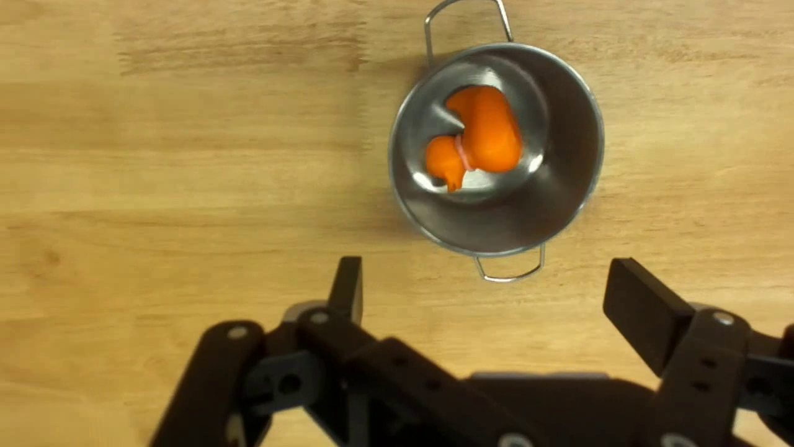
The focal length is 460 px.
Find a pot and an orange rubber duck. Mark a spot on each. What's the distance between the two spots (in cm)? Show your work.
Pot: at (567, 143), depth: about 23.3 cm
Orange rubber duck: at (493, 133), depth: about 23.0 cm
Gap in the image plane: about 3.9 cm
Depth gap = 23.3 - 23.0 = 0.3 cm
Total distance = sqrt(gap in the image plane^2 + depth gap^2) = sqrt(3.9^2 + 0.3^2) = 3.9 cm
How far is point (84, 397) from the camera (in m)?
0.341
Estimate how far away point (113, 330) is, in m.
0.318
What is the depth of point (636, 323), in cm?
14.0
